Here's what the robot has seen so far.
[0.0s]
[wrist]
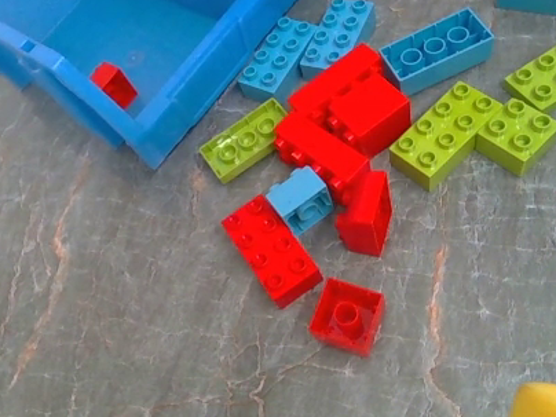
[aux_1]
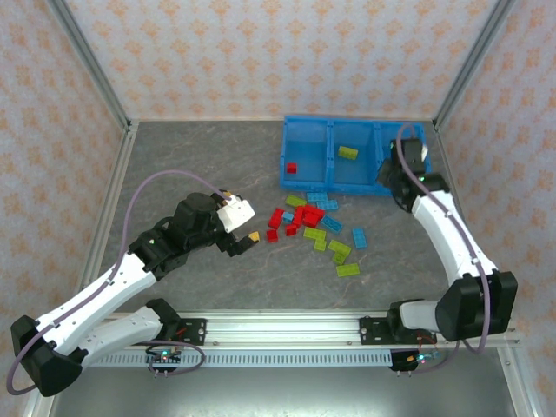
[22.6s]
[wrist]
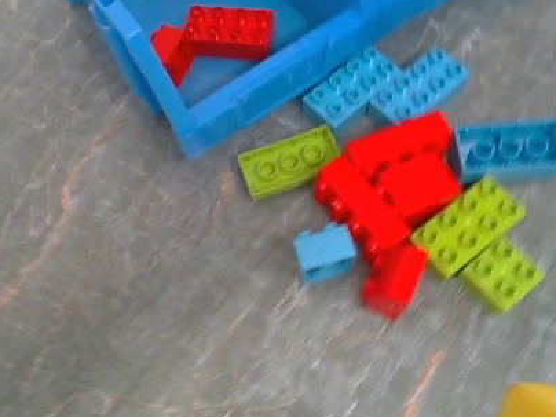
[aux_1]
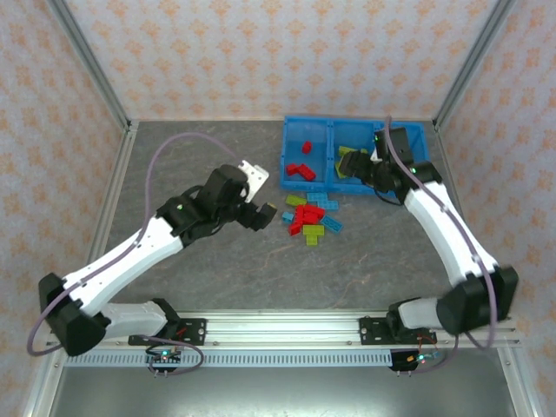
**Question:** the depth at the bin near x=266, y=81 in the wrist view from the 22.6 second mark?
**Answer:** Somewhere near 33.3 cm.

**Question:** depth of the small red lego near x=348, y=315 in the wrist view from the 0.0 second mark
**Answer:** About 29.7 cm from the camera.

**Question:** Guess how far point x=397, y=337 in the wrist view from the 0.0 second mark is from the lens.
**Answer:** Looks like 30.1 cm.

